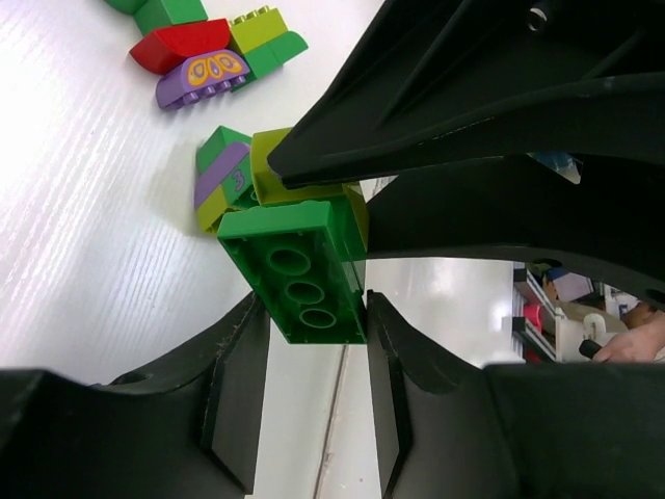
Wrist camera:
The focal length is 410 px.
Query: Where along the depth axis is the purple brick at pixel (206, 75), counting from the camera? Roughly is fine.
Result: Roughly 26 cm.
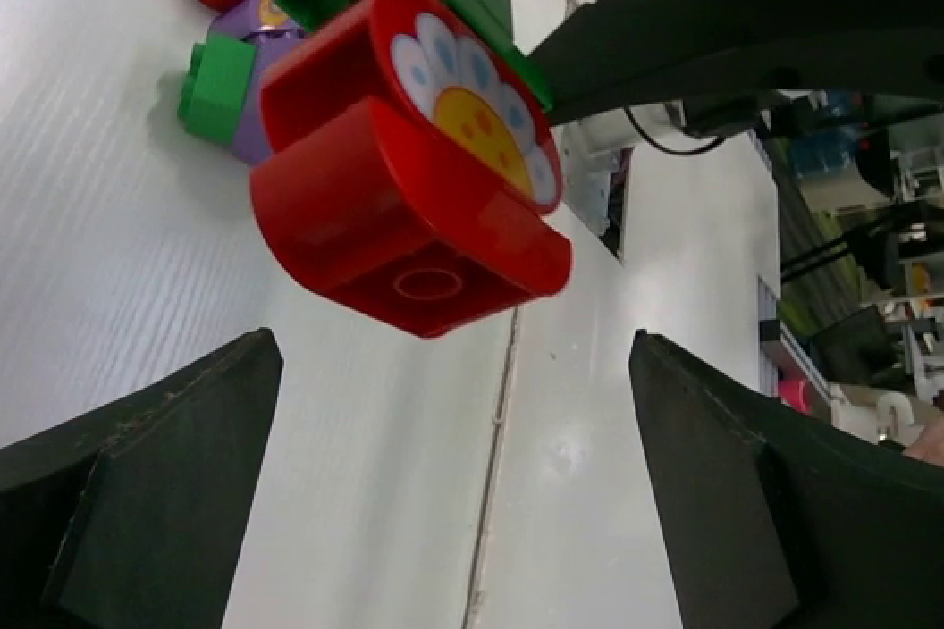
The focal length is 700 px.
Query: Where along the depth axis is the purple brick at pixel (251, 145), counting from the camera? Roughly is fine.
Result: Roughly 30 cm.
